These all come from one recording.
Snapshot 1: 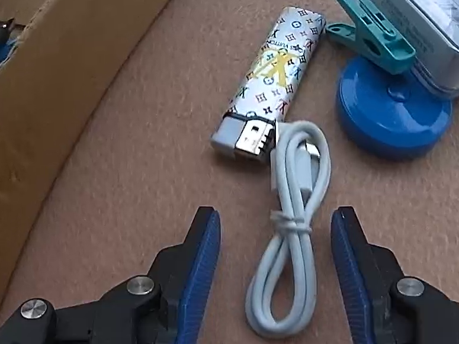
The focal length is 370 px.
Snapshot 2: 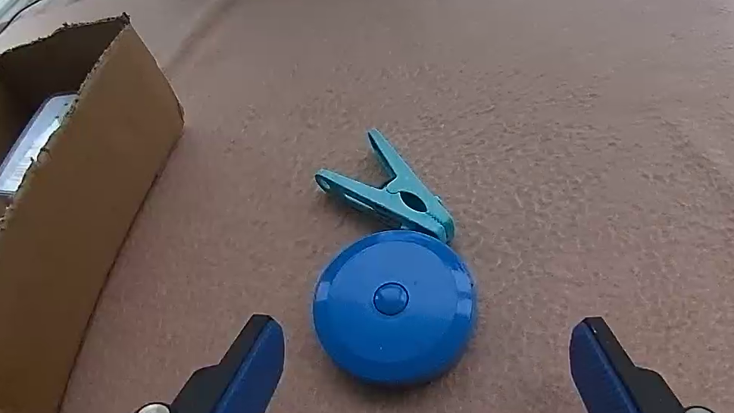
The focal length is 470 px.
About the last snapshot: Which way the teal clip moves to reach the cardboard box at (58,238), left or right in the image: left.
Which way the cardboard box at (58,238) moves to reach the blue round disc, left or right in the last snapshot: right.
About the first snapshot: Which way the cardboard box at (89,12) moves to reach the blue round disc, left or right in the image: right.
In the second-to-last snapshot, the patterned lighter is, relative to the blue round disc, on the left.
